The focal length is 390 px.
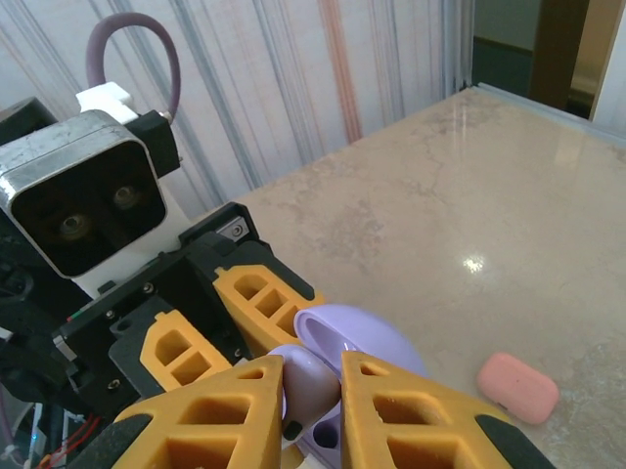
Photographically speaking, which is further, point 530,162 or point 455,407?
point 530,162

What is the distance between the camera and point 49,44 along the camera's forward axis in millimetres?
512

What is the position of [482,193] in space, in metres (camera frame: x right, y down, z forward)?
(0.240, -0.053, 0.535)

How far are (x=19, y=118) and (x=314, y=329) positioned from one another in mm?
181

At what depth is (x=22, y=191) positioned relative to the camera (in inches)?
3.95

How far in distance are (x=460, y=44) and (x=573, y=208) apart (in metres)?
0.430

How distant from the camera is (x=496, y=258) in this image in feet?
1.486

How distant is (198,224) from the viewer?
18.1cm

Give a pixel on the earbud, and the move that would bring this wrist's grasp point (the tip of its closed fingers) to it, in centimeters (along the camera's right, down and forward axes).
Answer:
[312,380], offset (0.0, 0.0, -0.6)

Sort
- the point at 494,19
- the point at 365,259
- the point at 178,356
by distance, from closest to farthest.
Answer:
the point at 178,356 < the point at 365,259 < the point at 494,19

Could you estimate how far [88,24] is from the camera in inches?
20.34

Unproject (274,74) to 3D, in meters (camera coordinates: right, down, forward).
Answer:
(-0.062, -0.269, 0.655)

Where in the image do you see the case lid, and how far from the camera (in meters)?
[358,338], 0.106 meters

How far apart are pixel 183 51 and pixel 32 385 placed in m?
0.479

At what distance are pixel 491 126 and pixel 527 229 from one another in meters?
0.248

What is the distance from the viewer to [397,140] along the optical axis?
686 millimetres

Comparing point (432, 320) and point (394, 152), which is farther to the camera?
point (394, 152)

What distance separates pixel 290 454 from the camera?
0.111 m

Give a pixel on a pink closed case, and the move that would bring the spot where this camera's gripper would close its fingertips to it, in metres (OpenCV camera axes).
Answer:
[517, 385], offset (0.178, 0.098, 0.235)

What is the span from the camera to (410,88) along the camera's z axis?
2.561 feet
